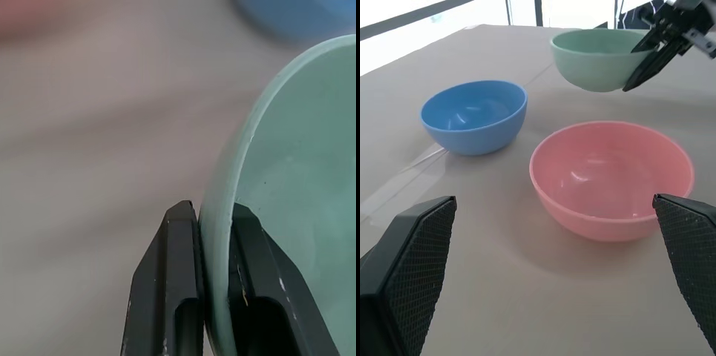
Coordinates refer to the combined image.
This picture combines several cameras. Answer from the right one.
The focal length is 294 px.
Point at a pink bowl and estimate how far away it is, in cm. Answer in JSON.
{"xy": [612, 178], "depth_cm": 29.1}
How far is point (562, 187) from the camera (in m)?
0.292
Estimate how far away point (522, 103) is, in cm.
37.5
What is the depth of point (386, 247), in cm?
6.6
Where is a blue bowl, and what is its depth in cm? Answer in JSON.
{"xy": [475, 114], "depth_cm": 41.3}
